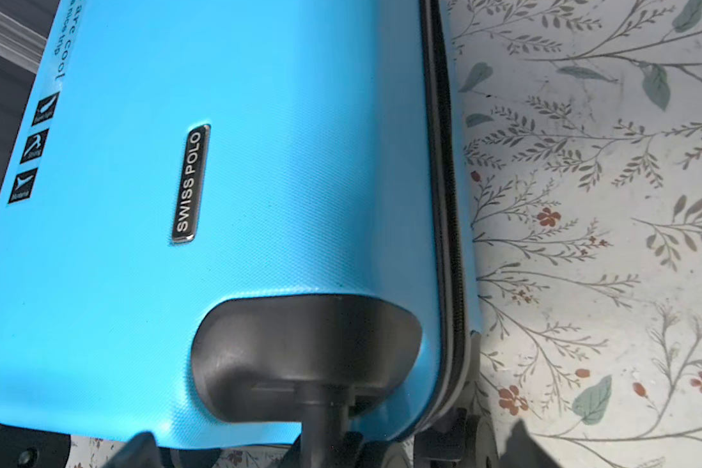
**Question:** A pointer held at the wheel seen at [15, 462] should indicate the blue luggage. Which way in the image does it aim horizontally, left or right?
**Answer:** right

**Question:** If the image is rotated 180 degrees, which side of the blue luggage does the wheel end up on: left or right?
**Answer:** right

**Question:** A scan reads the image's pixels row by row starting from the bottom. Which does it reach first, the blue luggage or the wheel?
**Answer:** the wheel

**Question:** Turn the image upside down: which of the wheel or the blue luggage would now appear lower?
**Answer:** the blue luggage

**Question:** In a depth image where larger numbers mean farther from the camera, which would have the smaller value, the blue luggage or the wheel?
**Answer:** the blue luggage

